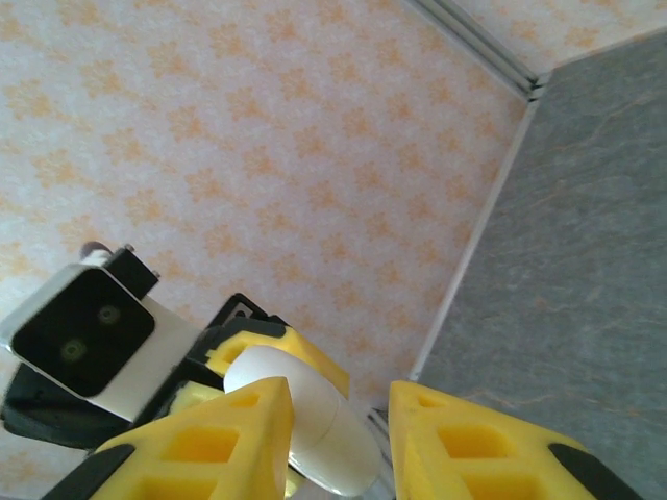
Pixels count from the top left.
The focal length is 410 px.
### What's the camera's distance to the case @ (317,422)? Reply in plain English.
The case @ (317,422) sits about 10 centimetres away.

### For this image, is the camera closer to the surface at (202,61) or not, when compared with the surface at (109,273)? Return a boolean.
False

### Of the surface at (244,404) and the surface at (375,242), which lies nearer to the camera? Reply in plain English.
The surface at (244,404) is the nearer one.

### Compute the depth of the surface at (230,434) in camera coordinates. Reply in plain English.
Depth: 7 centimetres.

### Give me the depth of the surface at (301,69). Reply in plain English.
68 centimetres.

### Quick one: depth of the surface at (1,363)? Reply in plain English.
Close to 57 centimetres.

